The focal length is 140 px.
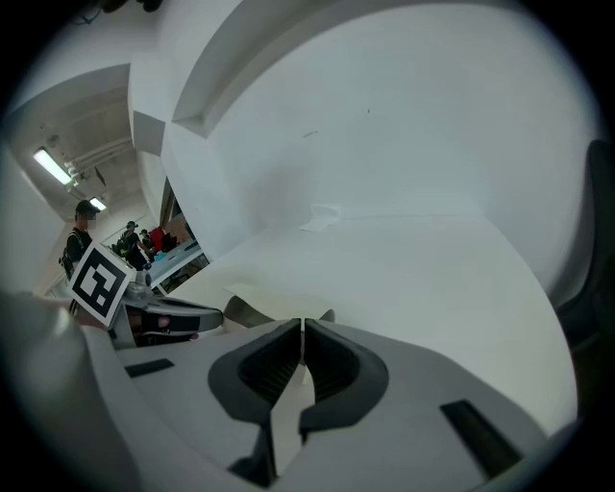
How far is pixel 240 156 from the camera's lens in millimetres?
532

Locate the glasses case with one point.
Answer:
(245, 308)

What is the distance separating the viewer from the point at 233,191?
679mm

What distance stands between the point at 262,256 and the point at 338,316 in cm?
29.9

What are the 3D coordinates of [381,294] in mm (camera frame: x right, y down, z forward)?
(103, 68, 186)

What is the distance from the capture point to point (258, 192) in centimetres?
59.6

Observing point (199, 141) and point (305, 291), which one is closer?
point (305, 291)

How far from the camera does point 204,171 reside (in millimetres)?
607

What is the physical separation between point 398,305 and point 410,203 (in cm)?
29.8

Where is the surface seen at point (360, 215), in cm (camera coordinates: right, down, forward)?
(16.2, -9.3, 42.4)

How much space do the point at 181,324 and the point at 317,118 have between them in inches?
20.50

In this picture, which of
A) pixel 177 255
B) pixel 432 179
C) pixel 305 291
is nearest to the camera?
pixel 305 291

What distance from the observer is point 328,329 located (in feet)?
0.28

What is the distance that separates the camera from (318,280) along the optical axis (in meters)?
0.26

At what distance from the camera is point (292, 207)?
21.44 inches

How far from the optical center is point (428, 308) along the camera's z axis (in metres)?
0.14

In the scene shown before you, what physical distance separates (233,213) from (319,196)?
547mm

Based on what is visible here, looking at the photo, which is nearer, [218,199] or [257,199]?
[257,199]
